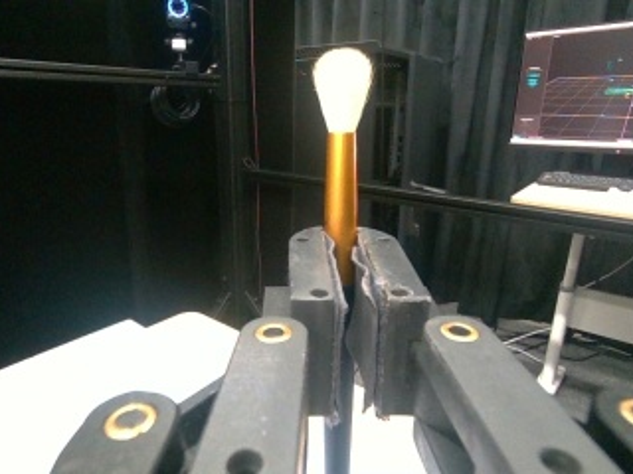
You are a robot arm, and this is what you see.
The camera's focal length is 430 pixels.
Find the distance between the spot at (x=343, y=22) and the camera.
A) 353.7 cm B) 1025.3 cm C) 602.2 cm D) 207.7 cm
D)
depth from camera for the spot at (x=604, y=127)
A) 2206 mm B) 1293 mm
B)
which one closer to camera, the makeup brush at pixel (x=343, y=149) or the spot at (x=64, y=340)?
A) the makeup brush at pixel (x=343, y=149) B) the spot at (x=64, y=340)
A)
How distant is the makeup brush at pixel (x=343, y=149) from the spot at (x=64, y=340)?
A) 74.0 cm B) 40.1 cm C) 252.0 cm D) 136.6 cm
D)
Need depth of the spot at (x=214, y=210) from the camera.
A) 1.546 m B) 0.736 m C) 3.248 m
A)
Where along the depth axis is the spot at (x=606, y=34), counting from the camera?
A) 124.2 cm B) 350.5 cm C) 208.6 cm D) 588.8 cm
A)
